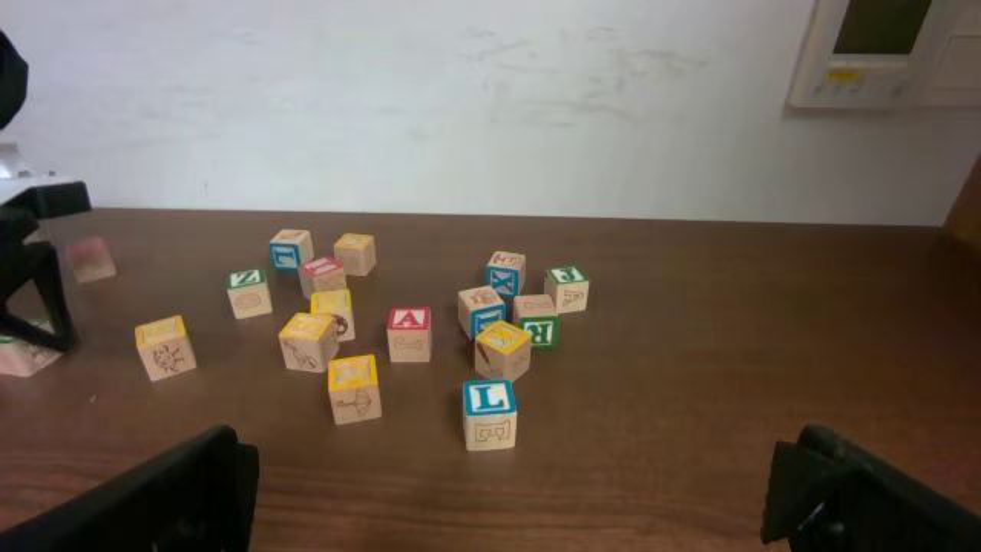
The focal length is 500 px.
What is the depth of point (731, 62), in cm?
54.7
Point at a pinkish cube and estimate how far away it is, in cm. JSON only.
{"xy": [89, 256], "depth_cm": 47.4}
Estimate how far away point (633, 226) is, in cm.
60.9
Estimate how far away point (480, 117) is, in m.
0.58
